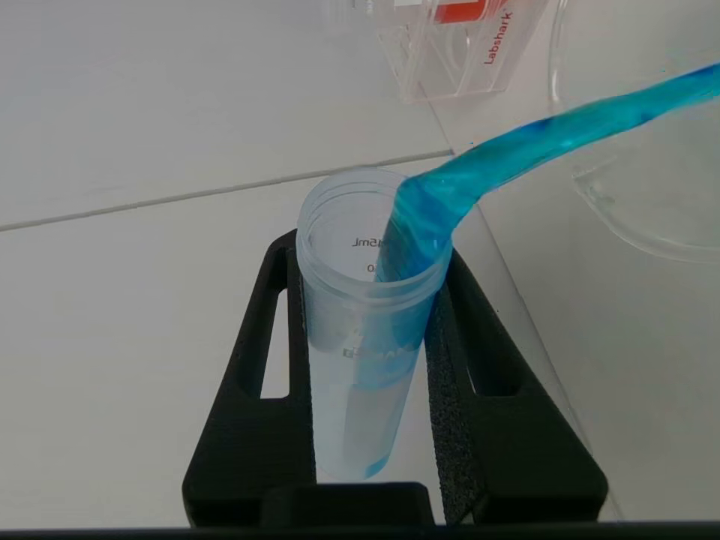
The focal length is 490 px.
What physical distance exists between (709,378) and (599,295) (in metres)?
0.084

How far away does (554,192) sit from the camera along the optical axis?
357 mm

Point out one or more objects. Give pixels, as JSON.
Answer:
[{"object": "tilted tube", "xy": [367, 331]}]

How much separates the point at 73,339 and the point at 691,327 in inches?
14.89

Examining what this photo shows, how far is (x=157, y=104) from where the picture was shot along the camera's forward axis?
1.361 ft

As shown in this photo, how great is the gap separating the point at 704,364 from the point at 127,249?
14.64 inches

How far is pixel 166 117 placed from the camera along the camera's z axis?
0.410m

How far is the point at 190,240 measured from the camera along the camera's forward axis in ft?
1.209

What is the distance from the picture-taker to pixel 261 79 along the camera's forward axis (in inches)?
17.37

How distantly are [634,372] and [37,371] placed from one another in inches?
15.29

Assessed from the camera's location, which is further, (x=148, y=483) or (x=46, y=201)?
(x=46, y=201)

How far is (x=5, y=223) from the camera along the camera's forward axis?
0.351 meters

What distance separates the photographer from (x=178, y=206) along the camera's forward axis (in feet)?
1.241

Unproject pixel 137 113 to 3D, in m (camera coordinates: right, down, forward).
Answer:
(-0.195, -0.137, 0.408)

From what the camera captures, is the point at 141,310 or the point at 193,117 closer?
the point at 141,310

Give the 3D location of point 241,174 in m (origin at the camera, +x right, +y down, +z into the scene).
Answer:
(-0.099, -0.080, 0.398)

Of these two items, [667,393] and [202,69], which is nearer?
[667,393]

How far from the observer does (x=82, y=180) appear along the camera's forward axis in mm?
375
